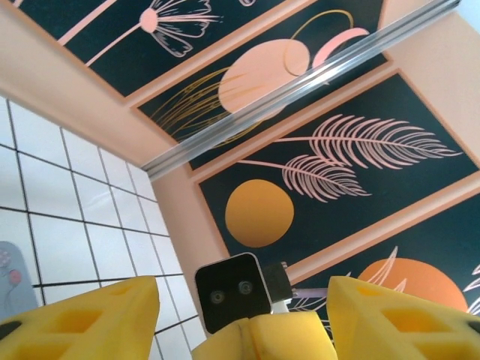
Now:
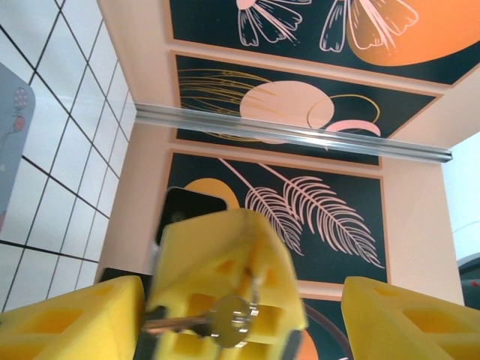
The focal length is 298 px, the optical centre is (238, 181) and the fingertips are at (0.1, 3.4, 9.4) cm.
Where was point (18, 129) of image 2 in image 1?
[16, 282]
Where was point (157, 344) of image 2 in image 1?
out of view
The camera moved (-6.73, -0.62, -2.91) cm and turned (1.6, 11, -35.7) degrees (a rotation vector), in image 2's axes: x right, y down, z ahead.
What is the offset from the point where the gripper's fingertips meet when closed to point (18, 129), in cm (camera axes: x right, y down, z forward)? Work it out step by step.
Same point in image 1: (16, 282)
Lens distortion: small
With the camera's turn undone = (16, 282) rotated by (-1.6, -11, 35.7) degrees = (-113, 112)
Disparity in x = -113 − 18 = -131 px
Pixels from centre = -113 − 238 = -351 px
Depth = (focal length × move right − pixels from centre × move ahead) / disparity = (298 × (-6.73) − (-351) × (-2.91)) / (-131) = (-2005.54 − 1021.41) / (-131) = -3026.95 / (-131) = 23.1 cm
Right of the camera ≈ -17.3 cm
Down from the camera ≈ -4.1 cm
From the fingertips = (right, down, depth) − fingertips = (-17.3, -4.1, 23.1) − (0.1, 3.4, 9.4) = (-17.4, -7.5, 13.7) cm
Between the fingers? no
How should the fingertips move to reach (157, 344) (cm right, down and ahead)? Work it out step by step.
Same point in image 1: out of view, so can't triangulate
Depth by eye ≈ 8.7 cm
Right of the camera = (x − centre x) × depth / focal length = (157 − 238) × 8.7 / 298 = -2.4 cm
Down from the camera = (y − centre y) × depth / focal length = (344 − 181) × 8.7 / 298 = 4.8 cm
From the fingertips = (right, down, depth) − fingertips = (-2.4, 4.8, 8.7) − (0.1, 3.4, 9.4) = (-2.5, 1.4, -0.7) cm
Between the fingers? maybe
